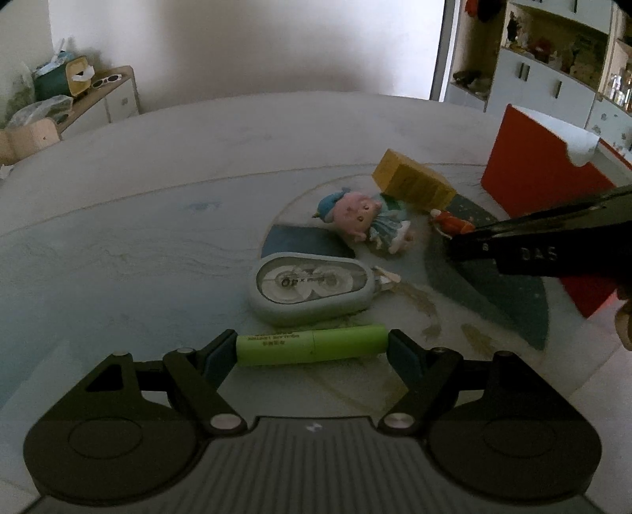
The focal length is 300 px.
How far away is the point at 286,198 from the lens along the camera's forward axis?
0.834 ft

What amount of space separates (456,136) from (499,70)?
2.198 metres

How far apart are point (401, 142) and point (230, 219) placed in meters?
0.249

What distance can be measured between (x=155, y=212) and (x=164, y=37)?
3.167 ft

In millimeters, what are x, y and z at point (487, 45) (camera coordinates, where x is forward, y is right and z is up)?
(1819, 1627, 2044)

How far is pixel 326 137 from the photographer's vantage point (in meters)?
0.346

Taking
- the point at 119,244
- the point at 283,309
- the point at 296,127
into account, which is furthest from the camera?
the point at 296,127

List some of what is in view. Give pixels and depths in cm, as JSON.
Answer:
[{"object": "grey tape dispenser", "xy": [312, 289], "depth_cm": 17.3}, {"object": "green tube", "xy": [312, 348], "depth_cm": 13.2}]

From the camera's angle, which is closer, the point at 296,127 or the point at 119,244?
the point at 119,244

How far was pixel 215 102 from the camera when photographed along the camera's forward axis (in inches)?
17.64

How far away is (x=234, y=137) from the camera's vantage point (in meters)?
0.340

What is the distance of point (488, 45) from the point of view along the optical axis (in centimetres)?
180.8

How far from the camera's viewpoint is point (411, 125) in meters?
0.398

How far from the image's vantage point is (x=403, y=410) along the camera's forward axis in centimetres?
6.4

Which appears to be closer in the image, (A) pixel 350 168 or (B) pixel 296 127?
(A) pixel 350 168

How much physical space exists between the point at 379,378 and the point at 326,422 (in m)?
0.098

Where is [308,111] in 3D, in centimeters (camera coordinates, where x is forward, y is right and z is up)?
(41.0, -0.8, 23.4)

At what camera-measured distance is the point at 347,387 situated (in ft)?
0.478
